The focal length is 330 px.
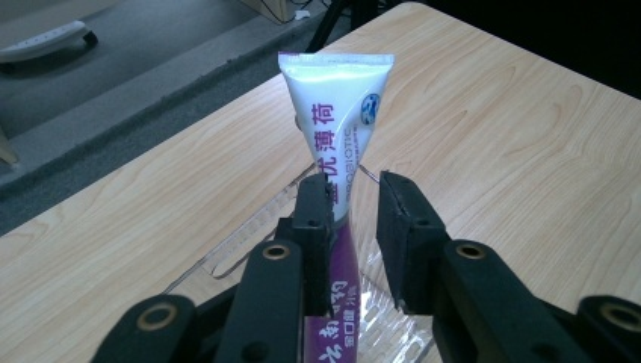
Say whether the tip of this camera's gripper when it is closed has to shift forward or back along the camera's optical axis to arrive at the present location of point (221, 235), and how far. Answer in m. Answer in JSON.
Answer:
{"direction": "forward", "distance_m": 0.152}

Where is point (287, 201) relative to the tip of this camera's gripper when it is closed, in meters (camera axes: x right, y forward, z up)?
(-0.037, 0.166, -0.010)

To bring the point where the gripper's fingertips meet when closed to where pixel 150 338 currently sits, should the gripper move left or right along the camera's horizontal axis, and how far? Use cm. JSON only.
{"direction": "left", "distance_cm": 3.6}

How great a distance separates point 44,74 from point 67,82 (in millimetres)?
129

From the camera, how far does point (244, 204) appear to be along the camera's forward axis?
0.280 metres

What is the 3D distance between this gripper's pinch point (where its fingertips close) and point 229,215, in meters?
0.185

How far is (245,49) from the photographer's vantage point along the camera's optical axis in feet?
4.633

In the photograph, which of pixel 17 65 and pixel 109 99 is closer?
pixel 109 99

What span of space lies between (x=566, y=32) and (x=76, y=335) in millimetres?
1220

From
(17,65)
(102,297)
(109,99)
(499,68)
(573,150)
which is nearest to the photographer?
(102,297)

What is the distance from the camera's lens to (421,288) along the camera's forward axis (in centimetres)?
7.9

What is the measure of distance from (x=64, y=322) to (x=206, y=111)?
1074 millimetres

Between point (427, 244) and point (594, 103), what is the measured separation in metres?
0.370

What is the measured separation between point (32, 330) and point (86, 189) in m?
0.117

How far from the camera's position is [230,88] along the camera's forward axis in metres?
1.280

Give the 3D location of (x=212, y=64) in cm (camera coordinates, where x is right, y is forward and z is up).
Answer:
(-45.2, 136.3, 48.9)

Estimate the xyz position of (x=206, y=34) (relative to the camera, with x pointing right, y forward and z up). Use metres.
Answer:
(-0.522, 1.489, 0.673)

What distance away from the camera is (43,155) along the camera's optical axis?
1121mm

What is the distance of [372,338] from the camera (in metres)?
0.216

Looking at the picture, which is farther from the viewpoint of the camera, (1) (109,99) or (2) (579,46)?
(1) (109,99)

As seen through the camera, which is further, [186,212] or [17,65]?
[17,65]

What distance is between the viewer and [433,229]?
7.4 centimetres

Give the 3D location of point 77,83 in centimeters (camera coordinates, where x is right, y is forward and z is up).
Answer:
(-98.9, 132.5, 39.8)

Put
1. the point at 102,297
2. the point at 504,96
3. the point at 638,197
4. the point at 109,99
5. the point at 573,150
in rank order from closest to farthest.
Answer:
the point at 102,297 < the point at 638,197 < the point at 573,150 < the point at 504,96 < the point at 109,99

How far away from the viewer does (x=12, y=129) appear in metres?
1.194

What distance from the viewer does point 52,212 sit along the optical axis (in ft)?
0.932

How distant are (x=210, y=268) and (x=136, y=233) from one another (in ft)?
0.243
